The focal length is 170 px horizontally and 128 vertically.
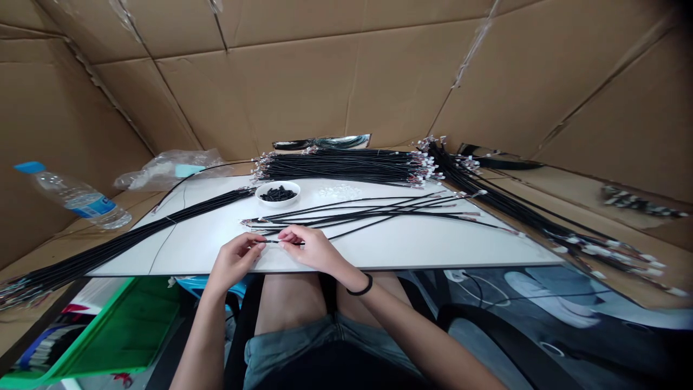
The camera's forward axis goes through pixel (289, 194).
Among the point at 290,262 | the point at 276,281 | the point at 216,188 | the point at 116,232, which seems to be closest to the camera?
the point at 290,262

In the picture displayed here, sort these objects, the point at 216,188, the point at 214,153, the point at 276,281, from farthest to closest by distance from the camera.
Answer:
the point at 214,153 > the point at 216,188 > the point at 276,281

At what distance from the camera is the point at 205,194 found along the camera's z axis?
550 mm

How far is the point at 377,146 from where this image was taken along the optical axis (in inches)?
28.70

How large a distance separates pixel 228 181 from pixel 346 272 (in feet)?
1.64

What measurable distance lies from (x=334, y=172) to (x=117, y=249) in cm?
60.1

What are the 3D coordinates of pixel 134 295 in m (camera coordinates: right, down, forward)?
(-0.600, 0.523, 0.664)

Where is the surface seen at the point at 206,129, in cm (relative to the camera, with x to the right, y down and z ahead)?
(-31.7, -33.5, 66.3)

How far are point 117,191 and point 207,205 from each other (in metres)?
0.39

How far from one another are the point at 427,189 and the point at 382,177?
4.47 inches

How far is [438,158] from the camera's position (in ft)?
1.72

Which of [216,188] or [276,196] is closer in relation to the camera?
[276,196]

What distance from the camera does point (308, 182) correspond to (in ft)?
1.76

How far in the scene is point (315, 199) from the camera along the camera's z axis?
0.46 meters

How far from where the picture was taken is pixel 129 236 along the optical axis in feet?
1.25

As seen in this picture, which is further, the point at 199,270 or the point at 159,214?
the point at 159,214

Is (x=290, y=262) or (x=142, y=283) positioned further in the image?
(x=142, y=283)

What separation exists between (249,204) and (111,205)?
1.061 feet

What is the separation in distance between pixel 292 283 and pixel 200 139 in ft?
2.38

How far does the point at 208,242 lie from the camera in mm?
369

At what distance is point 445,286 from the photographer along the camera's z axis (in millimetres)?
772

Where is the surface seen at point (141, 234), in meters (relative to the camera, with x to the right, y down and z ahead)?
(-0.338, 0.121, 0.392)

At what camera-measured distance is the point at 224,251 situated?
27.6 cm
